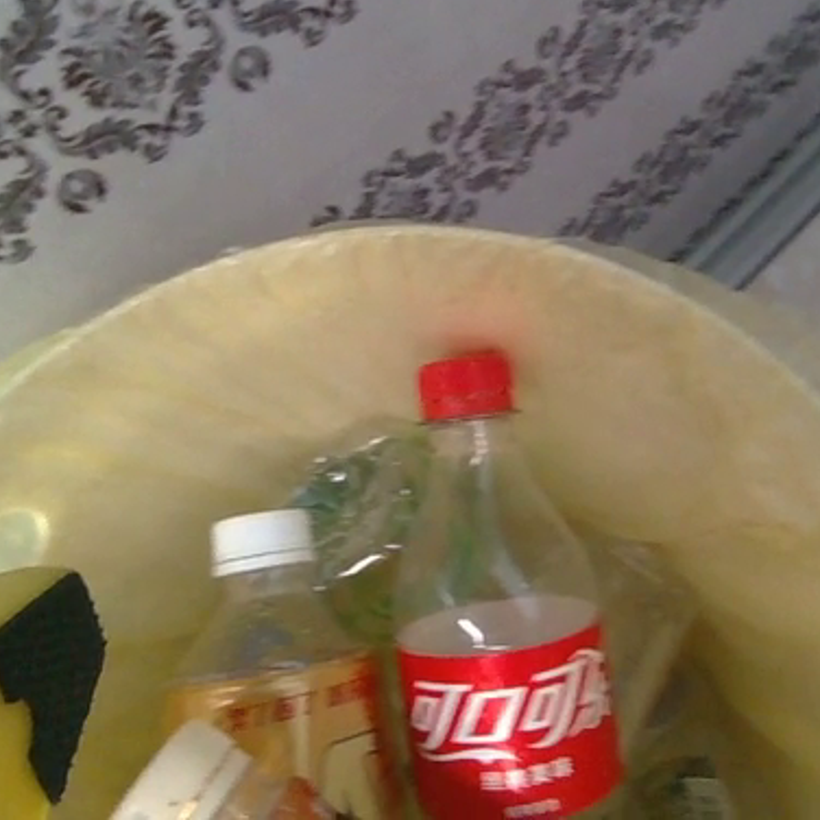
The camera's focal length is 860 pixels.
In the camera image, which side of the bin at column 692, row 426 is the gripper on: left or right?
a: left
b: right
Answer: a
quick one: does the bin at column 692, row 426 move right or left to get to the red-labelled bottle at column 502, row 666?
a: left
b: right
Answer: a
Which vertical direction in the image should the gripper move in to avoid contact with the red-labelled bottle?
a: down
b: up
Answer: b
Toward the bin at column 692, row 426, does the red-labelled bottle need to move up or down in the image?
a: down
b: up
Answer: b
